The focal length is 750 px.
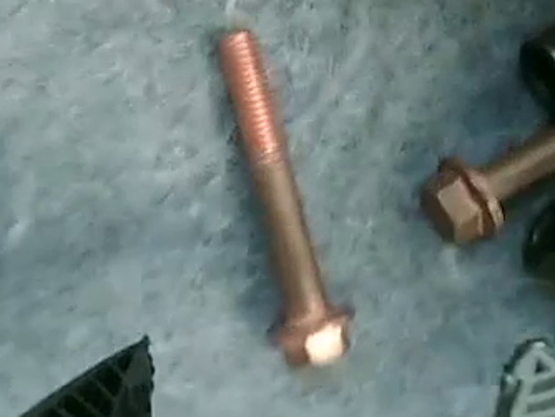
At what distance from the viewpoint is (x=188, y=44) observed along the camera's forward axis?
17.4cm

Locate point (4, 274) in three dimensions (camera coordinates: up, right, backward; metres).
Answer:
(-0.016, -0.064, -0.171)

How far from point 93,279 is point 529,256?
0.330ft

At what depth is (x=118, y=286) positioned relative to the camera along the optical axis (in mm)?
173

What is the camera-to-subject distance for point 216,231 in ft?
0.57

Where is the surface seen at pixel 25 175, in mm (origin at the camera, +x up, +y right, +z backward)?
(8, -59, -171)

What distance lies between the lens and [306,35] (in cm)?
17.6

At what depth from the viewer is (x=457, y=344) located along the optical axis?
0.594ft

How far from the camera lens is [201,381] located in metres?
0.18

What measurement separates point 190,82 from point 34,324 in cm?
6.8

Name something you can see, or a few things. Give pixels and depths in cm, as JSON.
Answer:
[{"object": "lone bolt", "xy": [273, 185], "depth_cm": 16.9}]

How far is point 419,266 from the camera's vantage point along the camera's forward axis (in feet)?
0.59

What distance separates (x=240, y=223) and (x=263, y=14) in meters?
0.05

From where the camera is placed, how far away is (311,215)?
17.7 centimetres

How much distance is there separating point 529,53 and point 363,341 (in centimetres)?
7.4
